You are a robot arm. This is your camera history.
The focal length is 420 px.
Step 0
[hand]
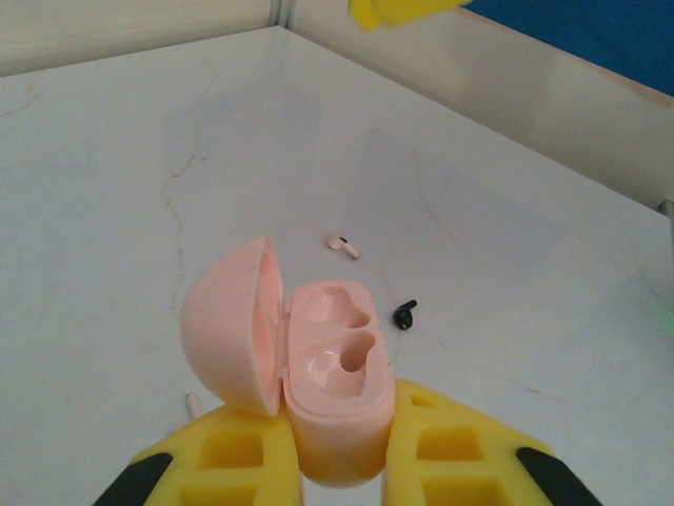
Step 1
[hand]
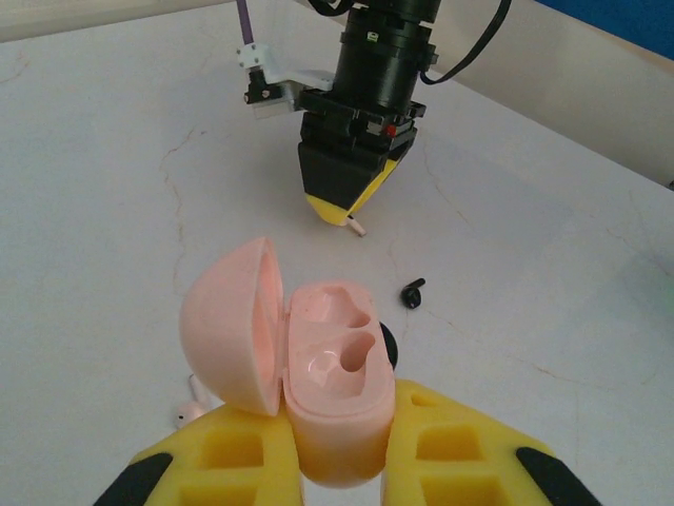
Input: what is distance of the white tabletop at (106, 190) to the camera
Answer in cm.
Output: 31.6 centimeters
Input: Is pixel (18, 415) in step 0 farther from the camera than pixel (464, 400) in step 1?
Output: no
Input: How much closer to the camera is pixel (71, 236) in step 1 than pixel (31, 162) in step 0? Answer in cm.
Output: 6.8 centimeters
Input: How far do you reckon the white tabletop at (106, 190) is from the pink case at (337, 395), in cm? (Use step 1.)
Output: 30.8 centimeters
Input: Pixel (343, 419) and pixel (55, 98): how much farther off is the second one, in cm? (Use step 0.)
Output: 35.6 centimeters
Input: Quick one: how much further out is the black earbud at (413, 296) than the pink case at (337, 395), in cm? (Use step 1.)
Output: 23.4 centimeters
